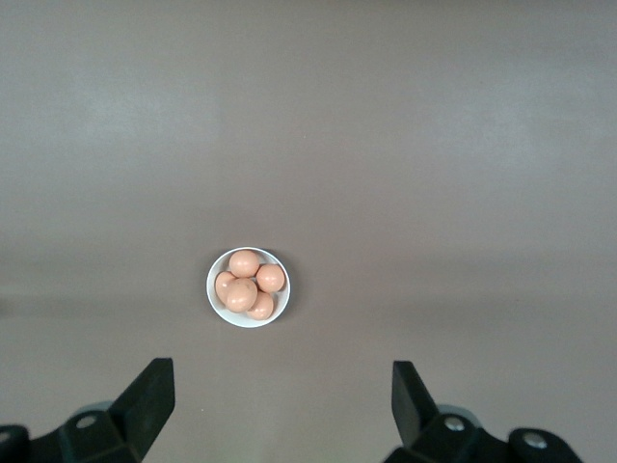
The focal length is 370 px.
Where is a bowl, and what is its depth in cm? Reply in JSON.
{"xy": [243, 320], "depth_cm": 55.3}
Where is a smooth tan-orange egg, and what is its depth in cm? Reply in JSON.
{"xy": [262, 309], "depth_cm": 53.1}
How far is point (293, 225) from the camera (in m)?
0.565
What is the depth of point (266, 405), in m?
0.614
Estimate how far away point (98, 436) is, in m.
0.100
